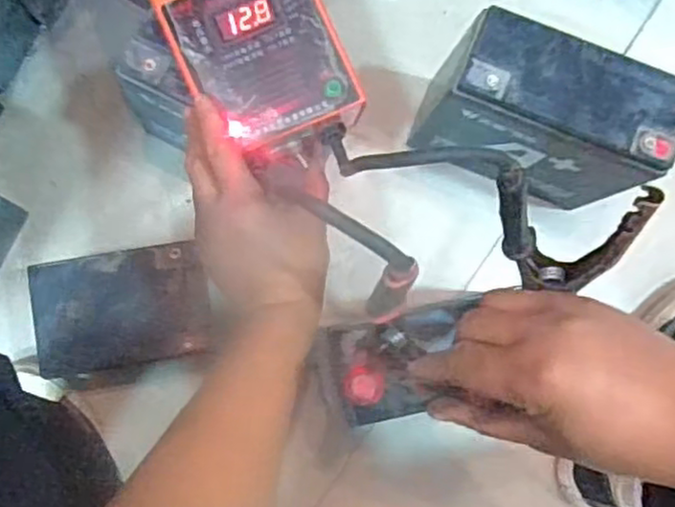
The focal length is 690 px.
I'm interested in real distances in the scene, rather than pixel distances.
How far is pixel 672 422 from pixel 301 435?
0.420m

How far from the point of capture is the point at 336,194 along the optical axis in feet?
2.369

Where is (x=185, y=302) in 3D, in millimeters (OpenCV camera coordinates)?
(-131, 42, 577)

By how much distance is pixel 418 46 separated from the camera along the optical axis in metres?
0.727

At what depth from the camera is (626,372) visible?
322 mm

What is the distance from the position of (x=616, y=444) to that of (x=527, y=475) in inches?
16.38

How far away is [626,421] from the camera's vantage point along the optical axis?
0.313 meters

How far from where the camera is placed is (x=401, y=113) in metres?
0.723

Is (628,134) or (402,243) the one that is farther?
(402,243)

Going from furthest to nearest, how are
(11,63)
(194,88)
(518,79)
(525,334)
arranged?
(11,63) > (518,79) > (194,88) > (525,334)

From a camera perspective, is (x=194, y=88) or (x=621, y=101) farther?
(x=621, y=101)

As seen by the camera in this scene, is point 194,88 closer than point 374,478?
Yes

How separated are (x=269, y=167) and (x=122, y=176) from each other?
23.6 cm

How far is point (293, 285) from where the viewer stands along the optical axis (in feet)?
1.406

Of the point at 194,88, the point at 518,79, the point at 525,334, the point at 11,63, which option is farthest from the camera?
the point at 11,63

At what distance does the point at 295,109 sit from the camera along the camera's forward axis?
47.0cm

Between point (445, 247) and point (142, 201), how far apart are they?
311mm

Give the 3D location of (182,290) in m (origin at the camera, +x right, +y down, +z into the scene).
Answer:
(-0.133, 0.032, 0.577)

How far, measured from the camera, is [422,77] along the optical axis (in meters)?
0.723

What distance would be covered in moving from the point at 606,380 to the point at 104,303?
0.399 metres

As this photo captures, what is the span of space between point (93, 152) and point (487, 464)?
495 millimetres

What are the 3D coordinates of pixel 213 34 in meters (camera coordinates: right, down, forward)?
(-0.086, -0.150, 0.466)

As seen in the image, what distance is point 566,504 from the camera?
697mm
